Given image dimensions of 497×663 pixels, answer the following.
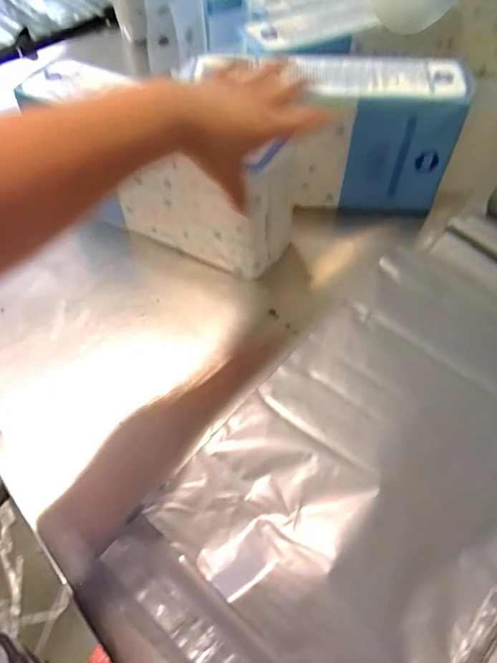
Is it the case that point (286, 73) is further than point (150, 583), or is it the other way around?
point (286, 73)

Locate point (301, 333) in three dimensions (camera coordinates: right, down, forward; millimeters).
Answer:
(60, 2, 534)

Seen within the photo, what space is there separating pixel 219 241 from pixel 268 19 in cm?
31.9

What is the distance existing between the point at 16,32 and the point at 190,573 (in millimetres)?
1035

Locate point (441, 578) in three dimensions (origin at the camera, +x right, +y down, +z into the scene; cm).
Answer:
(15.4, 19.7, 37.5)

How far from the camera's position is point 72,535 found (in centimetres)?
40.5

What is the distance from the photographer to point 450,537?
392 mm

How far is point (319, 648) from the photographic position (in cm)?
35.4

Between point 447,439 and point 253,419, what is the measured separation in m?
0.18

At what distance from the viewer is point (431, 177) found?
60.1 cm

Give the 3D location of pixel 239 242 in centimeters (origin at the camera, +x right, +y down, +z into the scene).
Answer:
(-1.0, -10.2, 53.9)

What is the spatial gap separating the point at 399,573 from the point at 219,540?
0.15m

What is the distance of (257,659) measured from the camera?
0.36 m

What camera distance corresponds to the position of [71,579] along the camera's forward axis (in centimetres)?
39.2

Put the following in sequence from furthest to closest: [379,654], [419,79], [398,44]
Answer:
1. [398,44]
2. [419,79]
3. [379,654]

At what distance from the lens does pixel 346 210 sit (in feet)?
2.18

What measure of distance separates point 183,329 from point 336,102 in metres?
0.31

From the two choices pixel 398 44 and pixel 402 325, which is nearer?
pixel 402 325

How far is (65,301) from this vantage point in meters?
0.57

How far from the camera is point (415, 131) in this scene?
0.55 meters

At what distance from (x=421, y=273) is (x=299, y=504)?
1.003 ft

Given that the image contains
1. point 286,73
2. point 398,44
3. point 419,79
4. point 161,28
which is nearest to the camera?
point 286,73

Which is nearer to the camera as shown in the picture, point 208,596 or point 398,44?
point 208,596
